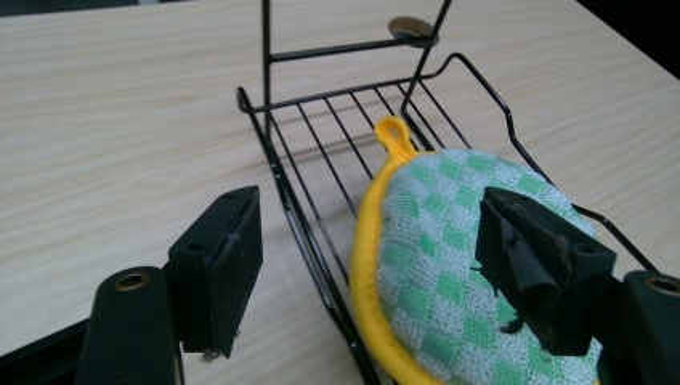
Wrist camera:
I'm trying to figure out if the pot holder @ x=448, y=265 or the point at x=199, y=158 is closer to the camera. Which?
pot holder @ x=448, y=265
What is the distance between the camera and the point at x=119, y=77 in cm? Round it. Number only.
24
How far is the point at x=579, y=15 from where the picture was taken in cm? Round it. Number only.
40
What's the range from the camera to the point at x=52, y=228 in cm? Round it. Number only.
18
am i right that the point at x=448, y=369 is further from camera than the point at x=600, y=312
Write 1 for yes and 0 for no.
1
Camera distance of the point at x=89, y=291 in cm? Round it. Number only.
16
